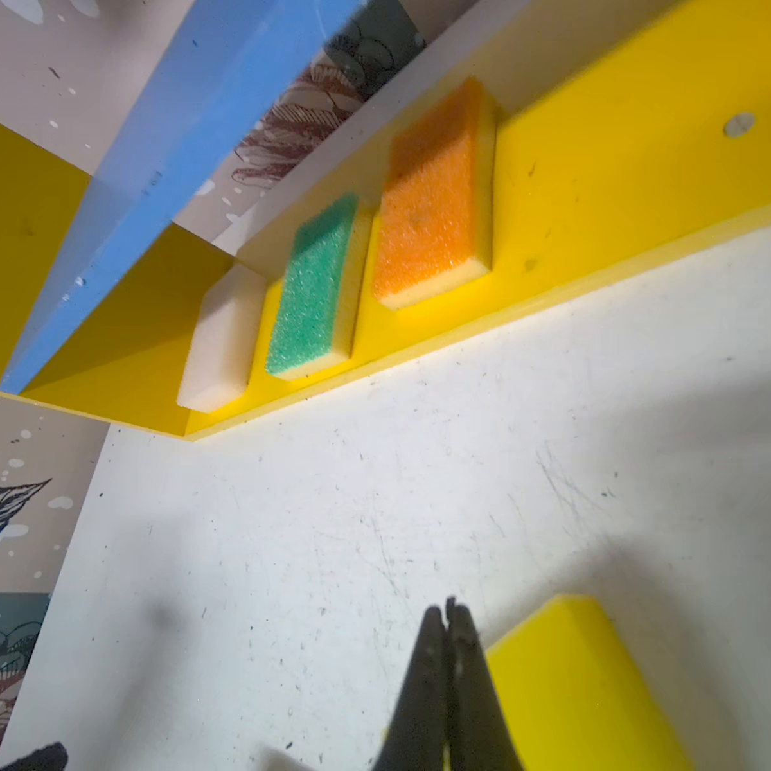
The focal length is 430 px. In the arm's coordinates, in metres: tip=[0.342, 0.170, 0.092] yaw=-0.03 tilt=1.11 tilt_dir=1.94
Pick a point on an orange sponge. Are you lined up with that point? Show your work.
Orange sponge: pixel (434, 250)
Spot straight below the gripper: (585, 628)
Offset right in the image ≈ -0.038 m
Offset up in the image ≈ 0.157 m
Image right, in the arm's axes = (cos(yaw), sin(yaw)) = (cos(-0.03), sin(-0.03)) = (1.000, -0.030)
Image up, in the arm's axes = (-sin(yaw), cos(yaw)) = (0.030, 1.000)
Move = offset right * image right + offset up * image up = -0.038 * (1.000, -0.030) + 0.157 * (0.030, 1.000) = (-0.033, 0.158) m
Goal = tip + move = (0.342, 0.170) + (-0.033, 0.158) = (0.309, 0.328) m
Length of the move = sqrt((-0.033)^2 + 0.158^2) = 0.161 m
Lined up (within 0.02 m)? 0.161 >= 0.02, so no
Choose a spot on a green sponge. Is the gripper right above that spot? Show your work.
Green sponge: pixel (314, 327)
Spot straight below the gripper: (585, 628)
Offset right in the image ≈ -0.137 m
Offset up in the image ≈ 0.158 m
Image right, in the arm's axes = (cos(yaw), sin(yaw)) = (cos(-0.03), sin(-0.03)) = (1.000, -0.030)
Image up, in the arm's axes = (-sin(yaw), cos(yaw)) = (0.030, 1.000)
Move = offset right * image right + offset up * image up = -0.137 * (1.000, -0.030) + 0.158 * (0.030, 1.000) = (-0.132, 0.162) m
Goal = tip + move = (0.342, 0.170) + (-0.132, 0.162) = (0.210, 0.332) m
Length of the move = sqrt((-0.132)^2 + 0.162^2) = 0.209 m
Lined up (within 0.02 m)? 0.209 >= 0.02, so no
